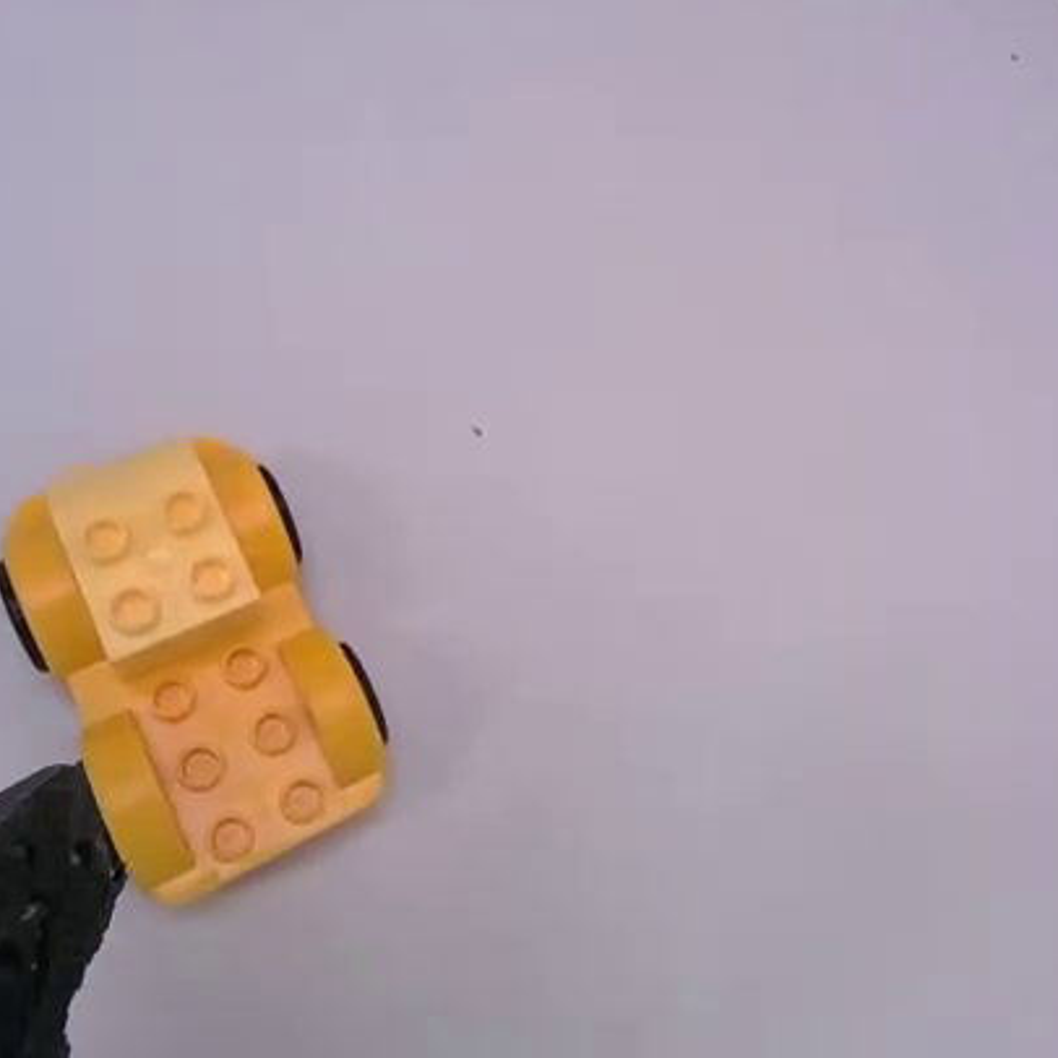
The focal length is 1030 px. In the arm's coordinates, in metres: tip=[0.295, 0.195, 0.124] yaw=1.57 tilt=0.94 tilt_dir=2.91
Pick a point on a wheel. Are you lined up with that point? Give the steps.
Wheel: pixel (6, 590)
Where the gripper would land, going straight down: (408, 890)
Error right in the picture ≈ -0.091 m
Error up in the picture ≈ 0.057 m
Picture right, in the arm's axes = (cos(yaw), sin(yaw)) = (cos(1.57), sin(1.57)) = (0.001, 1.000)
Picture up, in the arm's axes = (-sin(yaw), cos(yaw)) = (-1.000, 0.001)
Move = error right · picture right + error up · picture up = -0.091 · (0.001, 1.000) + 0.057 · (-1.000, 0.001) = (-0.057, -0.091) m
Target = tip + move = (0.295, 0.195) + (-0.057, -0.091) = (0.238, 0.104) m
Length of the move = √((-0.057)² + (-0.091)²) = 0.107 m
Lined up (within 0.02 m)? 0.107 ≥ 0.02, so no
